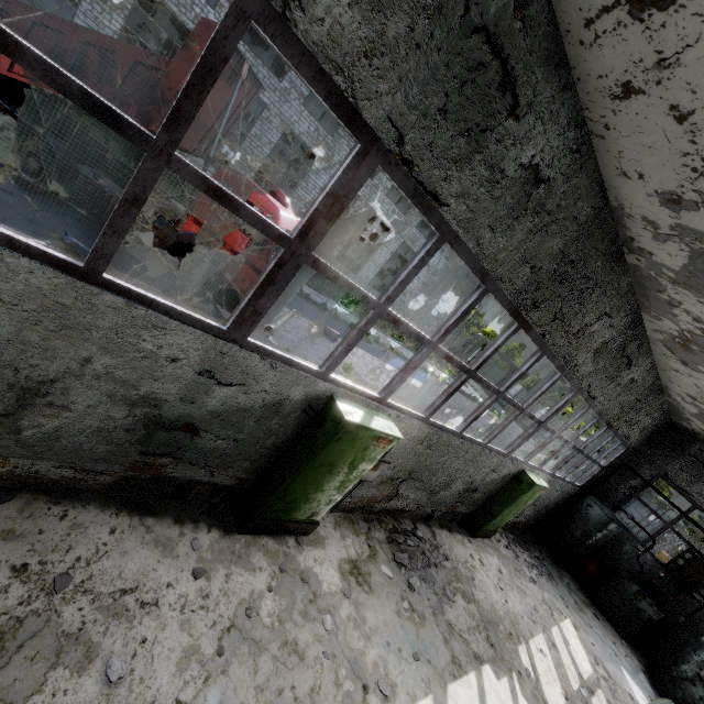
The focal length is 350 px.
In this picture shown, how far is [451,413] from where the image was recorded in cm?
2272

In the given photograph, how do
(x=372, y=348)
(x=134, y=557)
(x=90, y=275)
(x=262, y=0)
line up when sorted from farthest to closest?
(x=372, y=348), (x=134, y=557), (x=90, y=275), (x=262, y=0)

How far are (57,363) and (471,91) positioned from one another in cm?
455

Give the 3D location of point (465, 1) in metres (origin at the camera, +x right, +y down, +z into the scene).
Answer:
(0.91, -2.81, 2.82)

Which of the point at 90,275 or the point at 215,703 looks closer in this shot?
the point at 90,275

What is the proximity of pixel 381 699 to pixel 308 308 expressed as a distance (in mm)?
15916

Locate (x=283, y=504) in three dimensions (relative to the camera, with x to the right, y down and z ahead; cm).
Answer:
(-102, 227, 525)

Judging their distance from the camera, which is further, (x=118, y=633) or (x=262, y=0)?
(x=118, y=633)

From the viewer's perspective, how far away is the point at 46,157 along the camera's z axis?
8.44 m

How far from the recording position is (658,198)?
4152 mm

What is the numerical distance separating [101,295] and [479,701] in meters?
8.04

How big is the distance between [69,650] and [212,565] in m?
1.61

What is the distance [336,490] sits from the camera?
562 cm

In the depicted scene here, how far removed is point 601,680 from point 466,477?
6.29 meters

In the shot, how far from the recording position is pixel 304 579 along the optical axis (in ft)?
17.5

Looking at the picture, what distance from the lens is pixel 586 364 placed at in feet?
25.3

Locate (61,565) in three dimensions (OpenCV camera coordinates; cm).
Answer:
(-293, 216, 355)

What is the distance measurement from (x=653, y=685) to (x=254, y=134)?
1234 inches

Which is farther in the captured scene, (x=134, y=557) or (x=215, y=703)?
(x=134, y=557)

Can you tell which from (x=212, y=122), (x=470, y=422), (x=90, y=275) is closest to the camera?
(x=90, y=275)

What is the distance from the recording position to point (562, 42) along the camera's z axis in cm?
333

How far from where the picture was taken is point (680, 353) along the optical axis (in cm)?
759

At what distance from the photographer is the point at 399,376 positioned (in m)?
5.43
